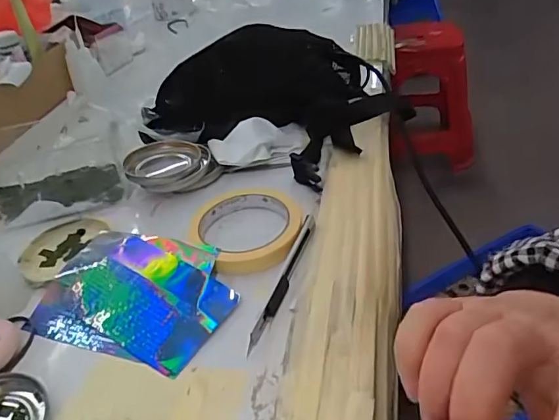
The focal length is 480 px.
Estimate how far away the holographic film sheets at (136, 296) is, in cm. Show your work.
Edges: (61, 269), (224, 320)
Actual size parallel to the image plane ≈ 13.2 cm
Apparent size = √((224 - 61)² + (320 - 269)²) = 171 px
Depth = focal length × actual size / apparent size = 480 × 13.2 / 171 = 37.1 cm
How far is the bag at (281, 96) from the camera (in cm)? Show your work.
Edges: (164, 79), (361, 151)
Actual size parallel to the image plane ≈ 25.3 cm
Apparent size = √((361 - 164)² + (151 - 79)²) = 210 px
Depth = focal length × actual size / apparent size = 480 × 25.3 / 210 = 57.8 cm
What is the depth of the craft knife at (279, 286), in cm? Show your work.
Edges: (314, 217), (248, 354)
Actual size parallel to the image plane ≈ 11.6 cm
Apparent size = √((314 - 248)² + (354 - 217)²) = 152 px
Depth = focal length × actual size / apparent size = 480 × 11.6 / 152 = 36.6 cm
